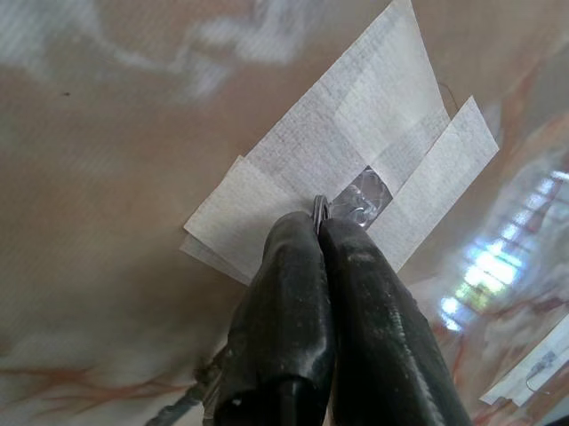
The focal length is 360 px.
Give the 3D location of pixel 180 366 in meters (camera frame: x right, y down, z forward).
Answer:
(-0.037, 0.058, 0.128)

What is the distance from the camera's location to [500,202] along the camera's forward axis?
168 millimetres

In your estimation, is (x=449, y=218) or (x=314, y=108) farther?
(x=449, y=218)

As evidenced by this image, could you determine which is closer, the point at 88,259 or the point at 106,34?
the point at 106,34

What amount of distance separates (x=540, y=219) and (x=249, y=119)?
18.7cm

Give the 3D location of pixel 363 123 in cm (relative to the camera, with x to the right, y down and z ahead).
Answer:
(2.5, -2.6, 11.1)

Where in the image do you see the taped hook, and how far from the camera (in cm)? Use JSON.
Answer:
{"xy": [366, 198], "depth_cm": 12.7}

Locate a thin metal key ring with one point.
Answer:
[319, 207]

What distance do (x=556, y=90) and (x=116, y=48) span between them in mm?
162

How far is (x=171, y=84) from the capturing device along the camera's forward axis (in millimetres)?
82

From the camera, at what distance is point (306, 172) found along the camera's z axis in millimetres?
110

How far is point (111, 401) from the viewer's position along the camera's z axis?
123mm

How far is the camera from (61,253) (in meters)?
0.09

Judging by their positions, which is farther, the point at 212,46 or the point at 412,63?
the point at 412,63

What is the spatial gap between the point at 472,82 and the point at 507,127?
3.3 centimetres

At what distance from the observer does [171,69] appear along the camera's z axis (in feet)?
0.27

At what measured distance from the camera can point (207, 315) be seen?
0.397 ft

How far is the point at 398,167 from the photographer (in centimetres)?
12.6

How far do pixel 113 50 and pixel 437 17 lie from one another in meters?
0.09
